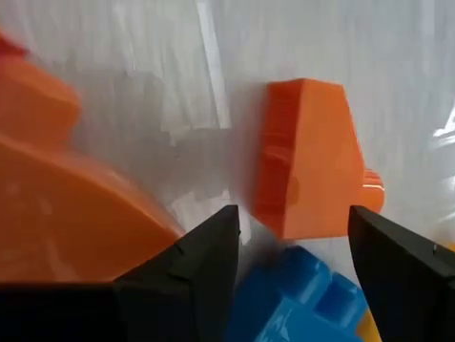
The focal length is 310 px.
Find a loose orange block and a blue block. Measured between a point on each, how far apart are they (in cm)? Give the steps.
Loose orange block: pixel (305, 158), depth ~ 13.2 cm
Blue block: pixel (279, 296), depth ~ 13.8 cm
Offset in the image plane ~ 6.2 cm
Depth offset = 13.8 - 13.2 = 0.6 cm
Distance = sqrt(offset in the image plane**2 + depth offset**2) = sqrt(6.2**2 + 0.6**2) = 6.2 cm
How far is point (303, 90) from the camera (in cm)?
12.8
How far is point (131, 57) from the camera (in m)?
0.12
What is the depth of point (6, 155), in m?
0.08
